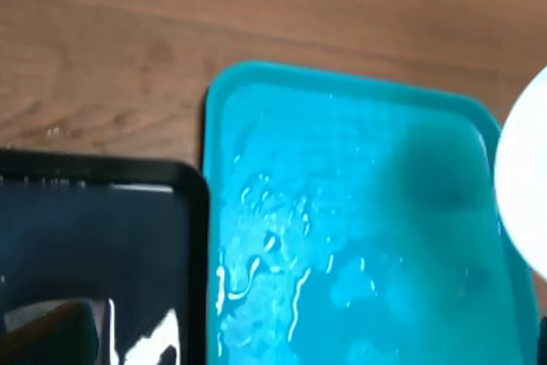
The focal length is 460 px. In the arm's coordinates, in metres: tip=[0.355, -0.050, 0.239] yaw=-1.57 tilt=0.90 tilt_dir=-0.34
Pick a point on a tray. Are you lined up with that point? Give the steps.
Tray: at (346, 234)
Spot straight below the gripper: (174, 336)
Error right in the picture: about 0.128 m
Error up in the picture: about 0.081 m
Picture right, in the arm's axes = (cos(yaw), sin(yaw)) = (cos(-1.57), sin(-1.57)) = (0.001, -1.000)
Picture up, in the arm's axes = (-sin(yaw), cos(yaw)) = (1.000, 0.001)
Move = error right * picture right + error up * picture up = 0.128 * (0.001, -1.000) + 0.081 * (1.000, 0.001) = (0.081, -0.128) m
Goal = tip + move = (0.355, -0.050) + (0.081, -0.128) = (0.436, -0.178) m
Length of the move = sqrt(0.081^2 + (-0.128)^2) = 0.151 m
Lined up (within 0.02 m)? 0.151 >= 0.02, so no
